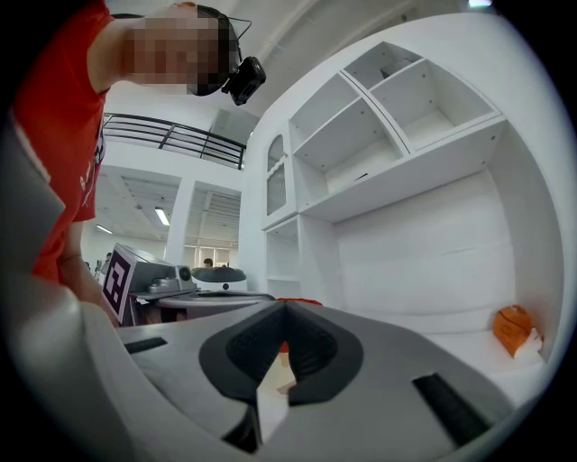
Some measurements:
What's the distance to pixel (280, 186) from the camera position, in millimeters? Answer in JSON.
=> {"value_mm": 647}
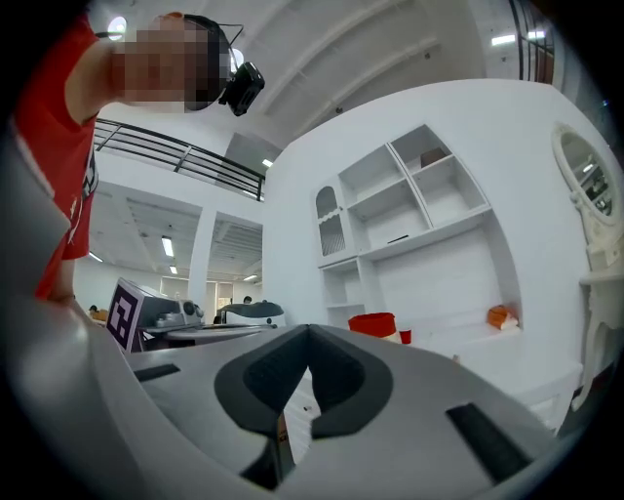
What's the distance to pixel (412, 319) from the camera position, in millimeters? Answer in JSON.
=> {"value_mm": 698}
